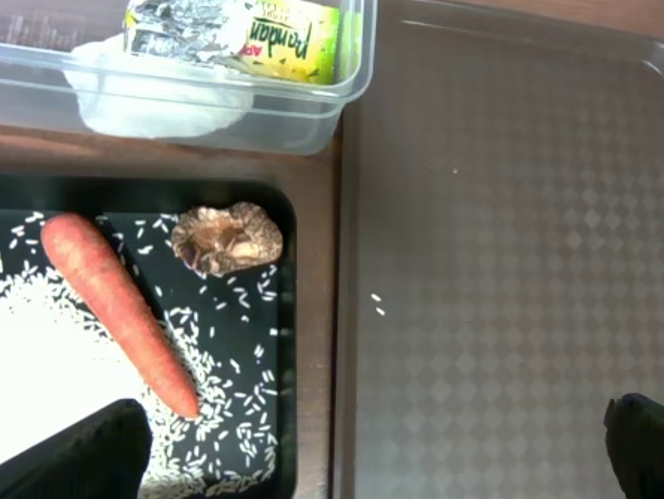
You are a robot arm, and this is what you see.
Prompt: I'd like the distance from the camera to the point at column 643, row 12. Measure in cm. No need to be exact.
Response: around 40 cm

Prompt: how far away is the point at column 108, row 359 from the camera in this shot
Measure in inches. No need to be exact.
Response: around 11 in

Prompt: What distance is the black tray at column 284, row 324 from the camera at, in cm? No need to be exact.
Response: around 31 cm

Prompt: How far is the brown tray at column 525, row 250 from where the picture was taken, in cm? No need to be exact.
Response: around 34 cm

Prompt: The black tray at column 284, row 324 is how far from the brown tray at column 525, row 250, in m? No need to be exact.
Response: around 0.18 m

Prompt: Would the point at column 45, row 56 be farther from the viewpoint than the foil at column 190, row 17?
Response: no

